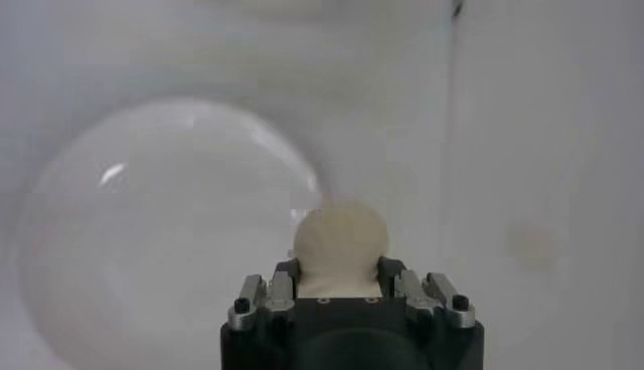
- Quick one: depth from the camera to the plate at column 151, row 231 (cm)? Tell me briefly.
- Estimated at 35.5 centimeters.
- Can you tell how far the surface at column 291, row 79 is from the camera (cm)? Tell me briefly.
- 42.6 centimeters or so.
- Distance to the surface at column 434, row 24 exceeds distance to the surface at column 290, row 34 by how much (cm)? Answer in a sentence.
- My estimate is 9.8 centimeters.
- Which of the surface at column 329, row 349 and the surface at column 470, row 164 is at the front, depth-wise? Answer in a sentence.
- It's the surface at column 329, row 349.
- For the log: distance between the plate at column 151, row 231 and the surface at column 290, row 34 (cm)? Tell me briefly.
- Around 29.2 centimeters, point to point.
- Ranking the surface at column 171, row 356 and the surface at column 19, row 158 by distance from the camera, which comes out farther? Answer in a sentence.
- The surface at column 171, row 356, it's more distant.
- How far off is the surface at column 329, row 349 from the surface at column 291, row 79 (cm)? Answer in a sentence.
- They're about 36.4 centimeters apart.
